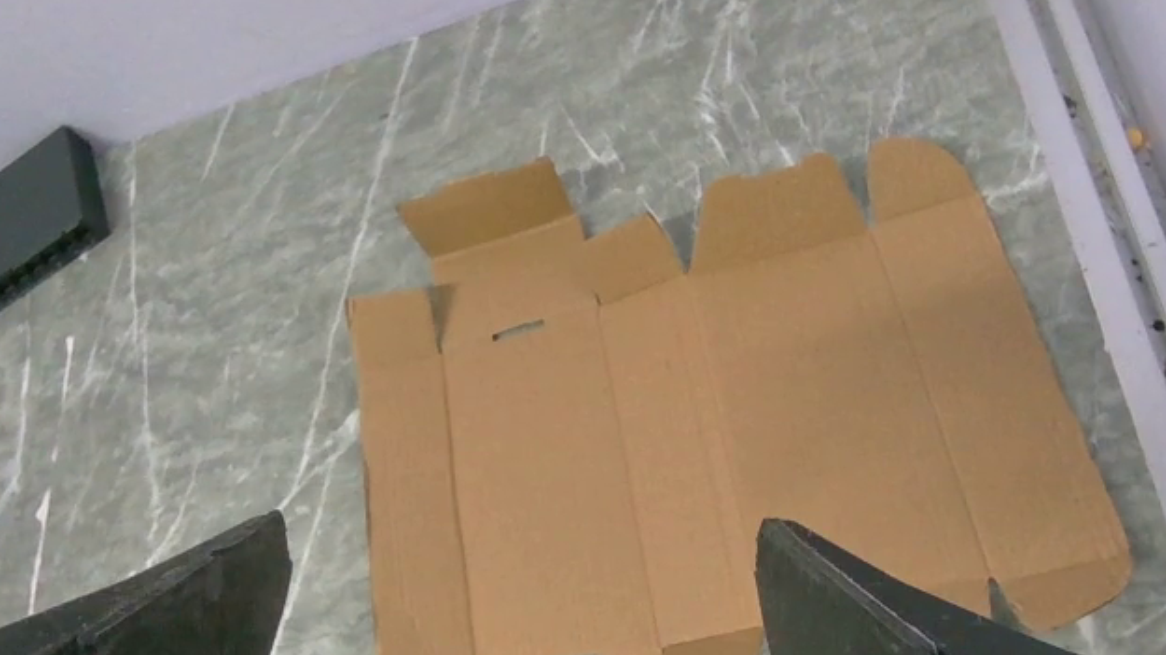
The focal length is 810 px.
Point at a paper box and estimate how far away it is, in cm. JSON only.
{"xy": [624, 404], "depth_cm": 40.5}
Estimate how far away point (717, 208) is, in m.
0.383
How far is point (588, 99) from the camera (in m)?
0.473
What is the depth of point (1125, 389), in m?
0.333
